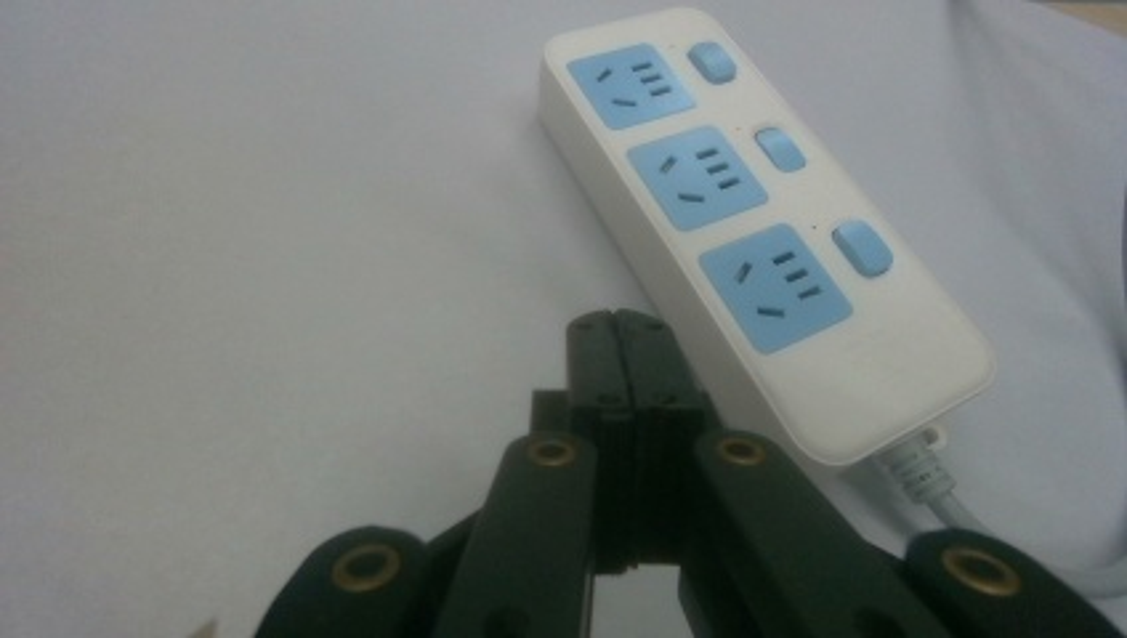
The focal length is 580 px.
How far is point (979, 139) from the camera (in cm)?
24.2
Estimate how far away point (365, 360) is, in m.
0.17
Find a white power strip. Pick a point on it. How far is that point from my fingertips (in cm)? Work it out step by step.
Where the fingertips would meet: pixel (608, 352), depth ≈ 11.2 cm
White power strip: pixel (835, 349), depth ≈ 15.4 cm
Ahead = object depth - fingertip depth = 15.4 - 11.2 = 4.2 cm
Right of the fingertips ≈ 6.4 cm
Down from the fingertips ≈ 0.2 cm
Distance = √(ahead² + right² + down²) = √(4.2² + 6.4² + 0.2²) = 7.7 cm
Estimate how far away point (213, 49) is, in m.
0.22
